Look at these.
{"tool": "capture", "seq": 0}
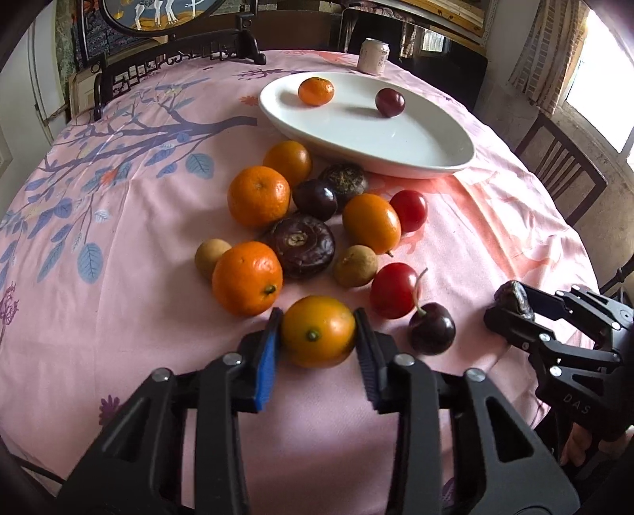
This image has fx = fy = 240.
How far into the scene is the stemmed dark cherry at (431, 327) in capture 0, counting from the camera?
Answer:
11.2 centimeters
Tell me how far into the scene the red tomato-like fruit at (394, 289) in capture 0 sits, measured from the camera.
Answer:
12.2 centimeters
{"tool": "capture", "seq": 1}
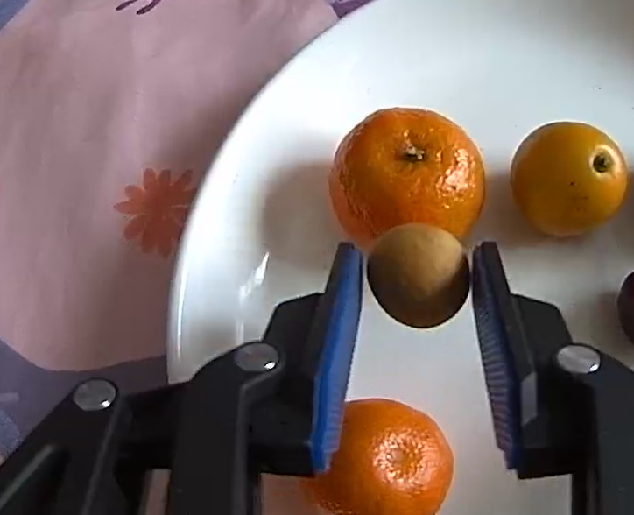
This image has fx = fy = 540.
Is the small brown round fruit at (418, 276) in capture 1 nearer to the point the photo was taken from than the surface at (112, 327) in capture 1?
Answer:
yes
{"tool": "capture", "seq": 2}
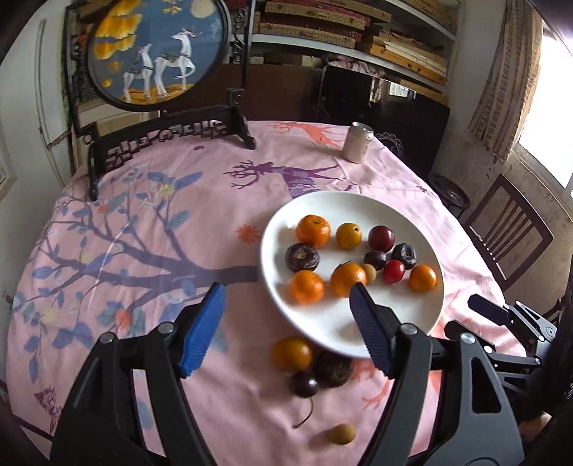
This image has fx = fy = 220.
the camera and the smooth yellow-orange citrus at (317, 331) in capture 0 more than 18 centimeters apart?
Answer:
no
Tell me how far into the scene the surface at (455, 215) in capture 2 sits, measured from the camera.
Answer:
113.3 centimeters
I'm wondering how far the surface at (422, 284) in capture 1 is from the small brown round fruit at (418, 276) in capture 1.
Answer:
0.2 centimeters
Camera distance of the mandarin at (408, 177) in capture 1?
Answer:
14.0 centimeters
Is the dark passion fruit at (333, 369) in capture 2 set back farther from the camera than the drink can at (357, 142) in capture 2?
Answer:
no
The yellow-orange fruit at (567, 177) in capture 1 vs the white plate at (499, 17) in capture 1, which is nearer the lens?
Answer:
the yellow-orange fruit
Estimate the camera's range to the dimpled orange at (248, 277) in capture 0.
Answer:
10.7 centimeters
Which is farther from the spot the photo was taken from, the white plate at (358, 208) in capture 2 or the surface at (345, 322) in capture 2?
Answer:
the white plate at (358, 208) in capture 2
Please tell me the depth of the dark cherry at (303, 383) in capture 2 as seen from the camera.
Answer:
15.8 centimeters
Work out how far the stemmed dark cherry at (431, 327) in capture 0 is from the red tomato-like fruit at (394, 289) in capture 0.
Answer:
2.9 centimeters
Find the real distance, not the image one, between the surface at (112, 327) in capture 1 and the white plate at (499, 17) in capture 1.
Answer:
17.7 centimeters
